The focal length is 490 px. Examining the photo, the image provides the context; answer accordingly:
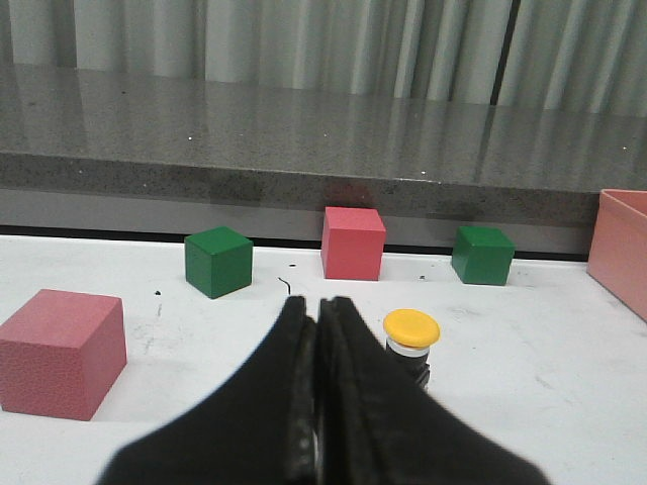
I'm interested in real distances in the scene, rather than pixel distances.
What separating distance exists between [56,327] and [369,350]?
0.969 ft

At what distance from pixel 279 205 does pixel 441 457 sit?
20.46 inches

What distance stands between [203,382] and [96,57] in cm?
94.7

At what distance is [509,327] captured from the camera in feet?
1.57

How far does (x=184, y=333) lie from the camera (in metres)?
0.42

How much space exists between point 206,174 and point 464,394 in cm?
34.6

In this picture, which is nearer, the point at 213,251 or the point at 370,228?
the point at 213,251

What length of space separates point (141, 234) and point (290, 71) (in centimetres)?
67.8

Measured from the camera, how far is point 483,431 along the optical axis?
0.35 m

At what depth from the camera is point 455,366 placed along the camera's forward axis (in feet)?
1.37

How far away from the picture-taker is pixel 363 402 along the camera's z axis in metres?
0.07

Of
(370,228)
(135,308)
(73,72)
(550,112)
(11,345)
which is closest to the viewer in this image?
(11,345)

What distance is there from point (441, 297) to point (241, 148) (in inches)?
12.02

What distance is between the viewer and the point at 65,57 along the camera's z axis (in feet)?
3.67

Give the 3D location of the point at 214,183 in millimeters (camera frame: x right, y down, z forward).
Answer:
(-123, -41, 558)

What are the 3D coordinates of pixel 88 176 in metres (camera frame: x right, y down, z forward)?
(-0.258, -0.048, 0.546)

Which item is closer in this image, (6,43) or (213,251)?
(213,251)

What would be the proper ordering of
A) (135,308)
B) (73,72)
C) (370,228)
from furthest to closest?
1. (73,72)
2. (370,228)
3. (135,308)

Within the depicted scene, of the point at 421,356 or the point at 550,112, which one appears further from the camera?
the point at 550,112

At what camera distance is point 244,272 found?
0.49 m

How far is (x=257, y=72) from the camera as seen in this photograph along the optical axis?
1155 mm

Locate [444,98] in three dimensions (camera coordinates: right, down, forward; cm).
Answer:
(28.7, -29.1, 118.9)

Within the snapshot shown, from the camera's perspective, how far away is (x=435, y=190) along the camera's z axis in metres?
0.57
